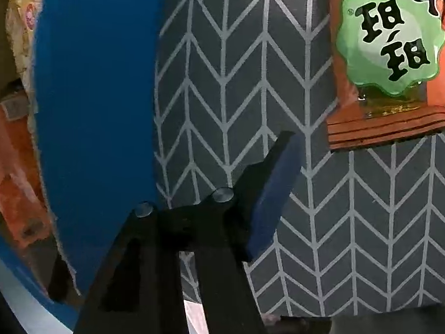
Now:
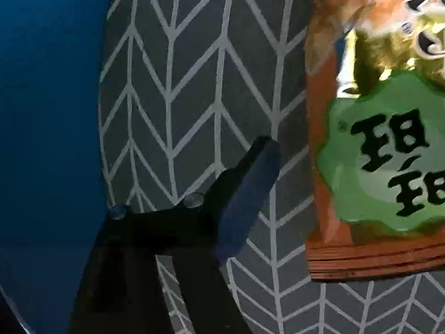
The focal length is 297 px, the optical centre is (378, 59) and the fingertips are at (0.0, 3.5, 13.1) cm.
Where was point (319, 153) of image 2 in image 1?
[337, 34]
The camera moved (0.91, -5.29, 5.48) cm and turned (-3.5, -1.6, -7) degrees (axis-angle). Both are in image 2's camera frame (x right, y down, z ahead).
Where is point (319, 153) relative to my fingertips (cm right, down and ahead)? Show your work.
In image 1: (337, 34)
Lens distortion: small
Corrected for the turn = (337, 34) rotated by (3.5, 1.6, 7) degrees = (350, 11)
Parallax in y = 11 − 153 = -142 px
Pixels from centre = 11 − 59 = -48 px
Depth = (focal length × move down − pixels from centre × move ahead) ÷ parallax = (297 × (-5.29) − (-48) × 5.48) ÷ (-142) = (-1571.13 − (-263.04)) ÷ (-142) = -1308.09 ÷ (-142) = 9.2 cm
Right of the camera ≈ -2.0 cm
Down from the camera ≈ 3.0 cm
Offset = (right, down, depth) − fingertips = (-2.0, 3.0, 9.2) − (0.0, 3.5, 13.1) = (-2.0, -0.5, -3.9) cm
Between the fingers? maybe
